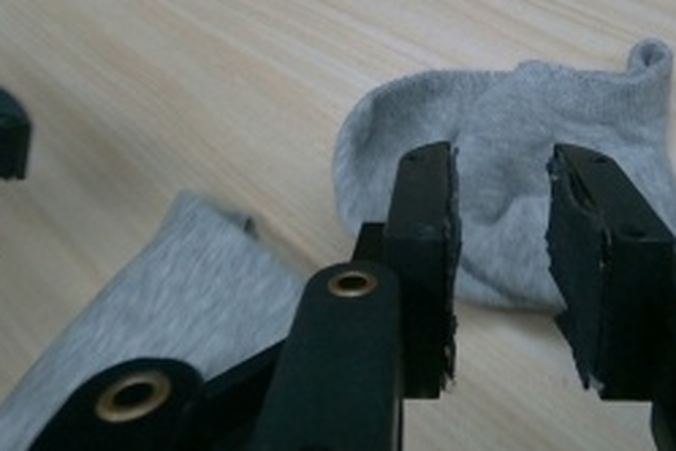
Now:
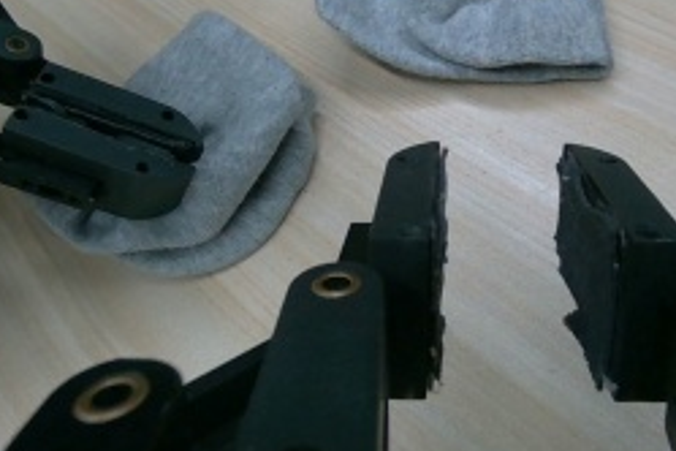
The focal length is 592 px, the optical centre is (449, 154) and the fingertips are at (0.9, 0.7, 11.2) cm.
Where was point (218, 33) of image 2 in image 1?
[216, 242]
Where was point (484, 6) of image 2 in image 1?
[539, 200]
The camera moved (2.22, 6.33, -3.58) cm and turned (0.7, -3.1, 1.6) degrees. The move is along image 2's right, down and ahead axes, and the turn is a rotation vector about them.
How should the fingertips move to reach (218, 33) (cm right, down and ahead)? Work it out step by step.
Same point in image 1: (216, 242)
Lens distortion: small
Corrected for the turn = (216, 242) rotated by (-0.7, 3.1, -1.6) degrees = (254, 254)
Parallax in y = 254 - 33 = 221 px
Pixels from centre = 254 - 154 = 100 px
Depth = (focal length * move down - pixels from centre * move ahead) / parallax = (592 * 6.33 - 100 * (-3.58)) / 221 = (3747.36 - (-358)) / 221 = 4105.36 / 221 = 18.6 cm
Right of the camera = (x - centre x) * depth / focal length = (218 - 449) * 18.6 / 592 = -7.3 cm
Down from the camera = (y - centre y) * depth / focal length = (33 - 154) * 18.6 / 592 = -3.8 cm
From the fingertips = (right, down, depth) - fingertips = (-7.3, -3.8, 18.6) - (0.9, 0.7, 11.2) = (-8.2, -4.5, 7.4) cm
If I closed now, would that point be between the fingertips? no
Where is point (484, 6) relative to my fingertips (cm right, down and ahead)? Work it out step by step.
Same point in image 1: (539, 200)
Lens distortion: small
Corrected for the turn = (539, 200) rotated by (-0.7, 3.1, -1.6) degrees = (574, 205)
Parallax in y = 205 - 6 = 199 px
Pixels from centre = 205 - 154 = 51 px
Depth = (focal length * move down - pixels from centre * move ahead) / parallax = (592 * 6.33 - 51 * (-3.58)) / 199 = (3747.36 - (-182.58)) / 199 = 3929.94 / 199 = 19.7 cm
Right of the camera = (x - centre x) * depth / focal length = (484 - 449) * 19.7 / 592 = 1.2 cm
Down from the camera = (y - centre y) * depth / focal length = (6 - 154) * 19.7 / 592 = -4.9 cm
From the fingertips = (right, down, depth) - fingertips = (1.2, -4.9, 19.7) - (0.9, 0.7, 11.2) = (0.3, -5.6, 8.5) cm
If I closed now, would that point be between the fingertips? no
